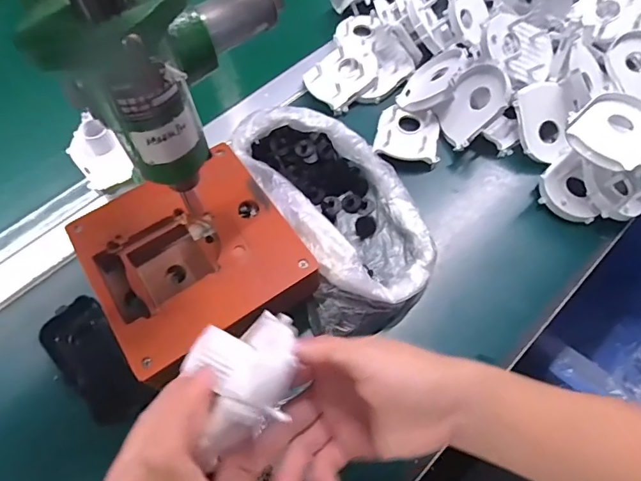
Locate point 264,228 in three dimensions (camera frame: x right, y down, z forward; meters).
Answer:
(-0.045, -0.010, 0.365)

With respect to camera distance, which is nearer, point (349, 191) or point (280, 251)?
point (280, 251)

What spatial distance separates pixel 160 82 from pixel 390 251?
0.272 metres

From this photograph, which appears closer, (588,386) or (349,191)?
(349,191)

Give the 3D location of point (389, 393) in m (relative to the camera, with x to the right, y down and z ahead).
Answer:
(0.038, 0.084, 0.251)

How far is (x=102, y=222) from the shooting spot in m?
0.377

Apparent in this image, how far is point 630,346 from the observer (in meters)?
0.820

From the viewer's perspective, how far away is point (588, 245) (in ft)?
1.421

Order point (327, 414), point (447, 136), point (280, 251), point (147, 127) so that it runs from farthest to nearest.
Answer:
point (447, 136), point (280, 251), point (327, 414), point (147, 127)

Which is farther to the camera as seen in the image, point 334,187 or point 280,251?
point 334,187

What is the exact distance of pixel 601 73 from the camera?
1.564 ft

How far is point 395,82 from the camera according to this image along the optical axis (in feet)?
1.685

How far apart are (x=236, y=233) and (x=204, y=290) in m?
0.052

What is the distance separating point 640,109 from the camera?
0.409 meters

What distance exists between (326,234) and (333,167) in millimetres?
108

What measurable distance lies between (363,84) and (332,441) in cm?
36.7

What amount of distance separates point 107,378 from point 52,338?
0.056 meters

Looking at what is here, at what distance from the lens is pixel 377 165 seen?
1.475 ft

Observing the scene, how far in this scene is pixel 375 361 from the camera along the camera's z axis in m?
0.250

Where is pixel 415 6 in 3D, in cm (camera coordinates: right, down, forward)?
(10.4, -25.5, 49.4)

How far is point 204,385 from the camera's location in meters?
0.207

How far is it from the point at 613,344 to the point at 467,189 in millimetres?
560

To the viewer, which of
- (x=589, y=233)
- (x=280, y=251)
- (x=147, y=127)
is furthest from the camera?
(x=589, y=233)
